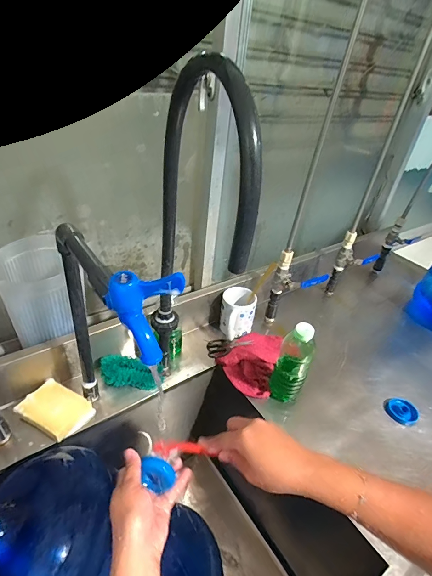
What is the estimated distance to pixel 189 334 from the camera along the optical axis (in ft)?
2.64

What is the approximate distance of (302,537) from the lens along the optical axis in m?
0.75

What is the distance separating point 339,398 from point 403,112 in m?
0.90

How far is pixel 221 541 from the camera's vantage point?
773 mm

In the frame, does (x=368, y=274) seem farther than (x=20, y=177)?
Yes

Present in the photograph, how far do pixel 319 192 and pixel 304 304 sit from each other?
0.36 metres

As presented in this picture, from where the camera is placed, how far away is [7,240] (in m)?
0.59

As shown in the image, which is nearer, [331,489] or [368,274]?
[331,489]

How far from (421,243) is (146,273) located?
102.3 cm

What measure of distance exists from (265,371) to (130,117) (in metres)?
0.57

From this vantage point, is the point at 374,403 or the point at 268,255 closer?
the point at 374,403

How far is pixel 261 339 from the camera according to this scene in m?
0.80

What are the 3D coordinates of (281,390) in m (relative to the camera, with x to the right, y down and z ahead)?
(0.128, 0.201, 0.656)

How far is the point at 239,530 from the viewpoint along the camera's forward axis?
78.5cm

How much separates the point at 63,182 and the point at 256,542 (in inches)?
34.73

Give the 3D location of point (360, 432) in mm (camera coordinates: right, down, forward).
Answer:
(281, 280, 648)

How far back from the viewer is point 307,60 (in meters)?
0.85

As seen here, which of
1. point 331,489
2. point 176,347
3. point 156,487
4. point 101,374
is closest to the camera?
point 331,489

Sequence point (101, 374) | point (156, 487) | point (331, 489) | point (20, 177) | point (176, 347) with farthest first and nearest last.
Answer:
point (176, 347) → point (101, 374) → point (20, 177) → point (156, 487) → point (331, 489)

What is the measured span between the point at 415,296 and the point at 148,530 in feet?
3.04

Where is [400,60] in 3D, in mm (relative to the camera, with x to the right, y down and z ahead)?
(554, -685, 1004)

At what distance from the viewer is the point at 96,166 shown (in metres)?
0.63

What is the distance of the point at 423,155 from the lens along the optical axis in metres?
1.06
